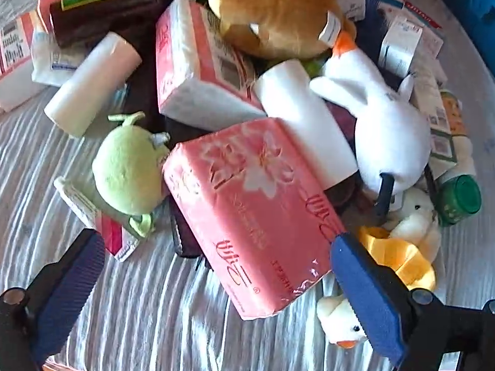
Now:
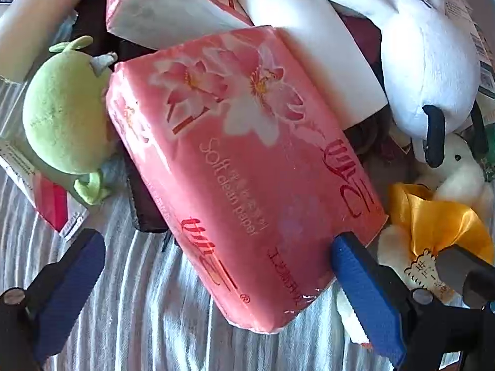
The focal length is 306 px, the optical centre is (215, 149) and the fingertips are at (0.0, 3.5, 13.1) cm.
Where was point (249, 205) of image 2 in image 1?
[259, 233]
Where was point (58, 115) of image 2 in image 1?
[127, 175]
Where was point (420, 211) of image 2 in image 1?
[374, 246]
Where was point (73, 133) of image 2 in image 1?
[138, 188]
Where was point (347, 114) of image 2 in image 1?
[325, 179]
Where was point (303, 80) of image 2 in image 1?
[293, 155]
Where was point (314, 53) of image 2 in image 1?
[303, 136]
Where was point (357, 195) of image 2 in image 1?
[331, 230]
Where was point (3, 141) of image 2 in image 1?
[68, 184]
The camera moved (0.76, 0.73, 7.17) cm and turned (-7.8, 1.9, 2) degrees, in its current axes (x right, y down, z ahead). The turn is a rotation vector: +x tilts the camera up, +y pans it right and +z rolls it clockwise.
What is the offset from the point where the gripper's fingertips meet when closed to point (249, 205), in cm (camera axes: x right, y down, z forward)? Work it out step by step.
Same point in image 1: (259, 233)
Lens distortion: too large to triangulate
Depth by eye ≈ 10.3 cm
Right of the camera = (x − centre x) × depth ÷ focal length = (249 − 215) × 10.3 ÷ 306 = 1.1 cm
Down from the camera = (y − centre y) × depth ÷ focal length = (205 − 149) × 10.3 ÷ 306 = 1.9 cm
Offset = (right, down, depth) − fingertips = (1.1, 1.9, 10.3) − (0.0, 3.5, 13.1) = (1.1, -1.6, -2.8) cm
Between the fingers? no
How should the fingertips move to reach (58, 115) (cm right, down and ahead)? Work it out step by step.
Same point in image 1: (127, 175)
Lens distortion: too large to triangulate
Depth by eye ≈ 13.1 cm
Right of the camera ≈ -7.4 cm
Down from the camera ≈ -1.6 cm
Offset = (right, down, depth) − fingertips = (-7.4, -1.6, 13.1) − (0.0, 3.5, 13.1) = (-7.4, -5.1, 0.0) cm
Between the fingers? no
